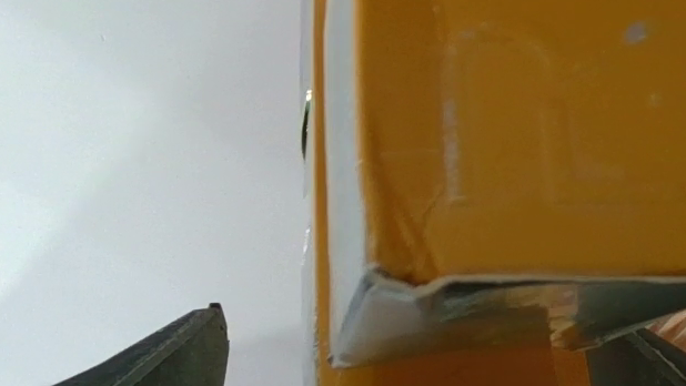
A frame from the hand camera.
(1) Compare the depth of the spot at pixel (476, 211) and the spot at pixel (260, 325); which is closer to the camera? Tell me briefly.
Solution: Pretty sure it's the spot at pixel (476, 211).
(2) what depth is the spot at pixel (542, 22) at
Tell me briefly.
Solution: It's about 2.8 inches away.
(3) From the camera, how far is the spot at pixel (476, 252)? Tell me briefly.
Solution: The spot at pixel (476, 252) sits about 2.4 inches away.
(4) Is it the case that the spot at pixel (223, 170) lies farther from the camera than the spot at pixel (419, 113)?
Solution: yep
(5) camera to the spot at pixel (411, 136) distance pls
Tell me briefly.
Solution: That's 2.6 inches.
